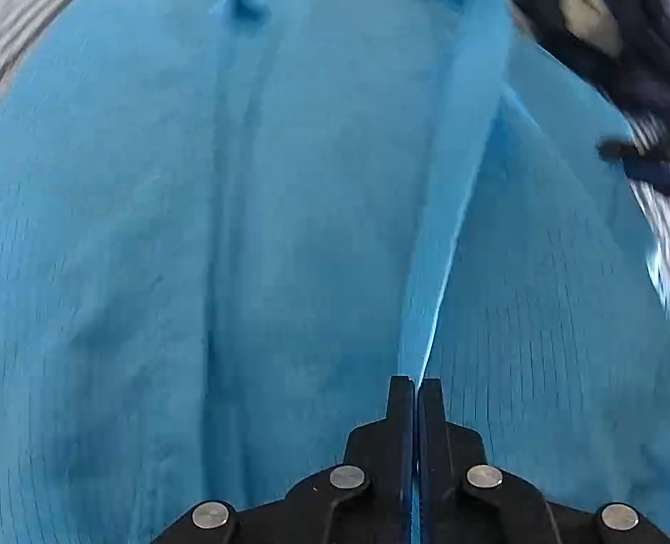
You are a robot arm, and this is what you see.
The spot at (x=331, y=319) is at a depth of 0.19 m.
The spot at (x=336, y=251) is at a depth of 0.21 m.
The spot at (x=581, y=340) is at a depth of 0.21 m.
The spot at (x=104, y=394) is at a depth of 0.16 m.
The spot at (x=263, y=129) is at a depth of 0.24 m.
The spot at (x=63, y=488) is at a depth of 0.14 m.
